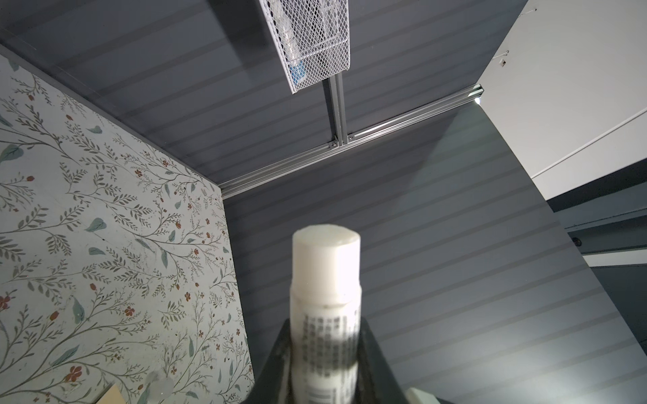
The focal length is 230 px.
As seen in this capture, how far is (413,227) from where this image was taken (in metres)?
0.686

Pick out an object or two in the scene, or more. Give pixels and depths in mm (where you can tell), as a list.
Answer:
- envelope [113, 394]
- white cylindrical tube [326, 266]: 69 mm

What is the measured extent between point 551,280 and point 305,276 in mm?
809

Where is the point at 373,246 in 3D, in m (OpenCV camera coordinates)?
(0.151, 0.126, 0.689)

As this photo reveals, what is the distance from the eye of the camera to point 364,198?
73.7 centimetres

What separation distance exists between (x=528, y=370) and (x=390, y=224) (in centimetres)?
45.6

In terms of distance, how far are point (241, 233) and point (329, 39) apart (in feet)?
2.035

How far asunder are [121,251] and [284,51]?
39.3 centimetres

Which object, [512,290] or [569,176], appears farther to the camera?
[569,176]

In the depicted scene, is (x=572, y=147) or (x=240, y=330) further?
(x=572, y=147)

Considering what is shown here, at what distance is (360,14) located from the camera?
1.432ft

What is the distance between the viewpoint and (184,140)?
0.584 m

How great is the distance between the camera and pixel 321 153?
2.591 ft

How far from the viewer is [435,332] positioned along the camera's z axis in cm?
60.1

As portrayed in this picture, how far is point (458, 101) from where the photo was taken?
2.495ft

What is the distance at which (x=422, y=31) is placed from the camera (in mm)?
512

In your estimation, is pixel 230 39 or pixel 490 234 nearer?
pixel 230 39

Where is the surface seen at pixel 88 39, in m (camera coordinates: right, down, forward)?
(-0.362, -0.234, 0.348)
